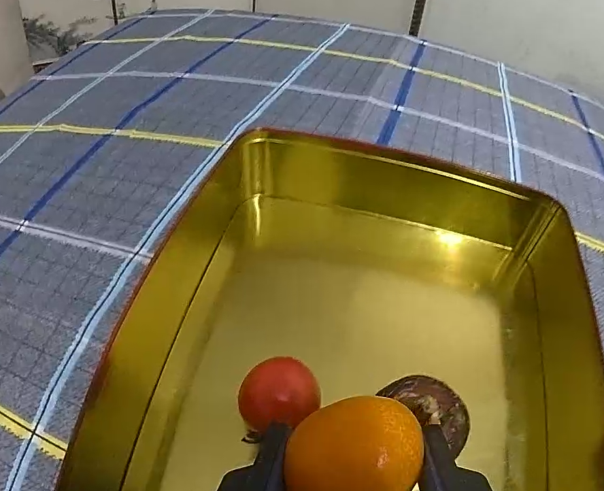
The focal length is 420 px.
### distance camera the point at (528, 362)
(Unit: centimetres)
Around 17.8 cm.

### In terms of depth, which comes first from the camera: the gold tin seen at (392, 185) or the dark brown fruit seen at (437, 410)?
The dark brown fruit, I think.

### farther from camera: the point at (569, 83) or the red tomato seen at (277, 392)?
I think the point at (569, 83).

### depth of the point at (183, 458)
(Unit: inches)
Approximately 5.7 in.

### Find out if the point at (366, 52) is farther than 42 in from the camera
No

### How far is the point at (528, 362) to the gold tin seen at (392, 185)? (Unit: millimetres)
Roughly 117 mm.

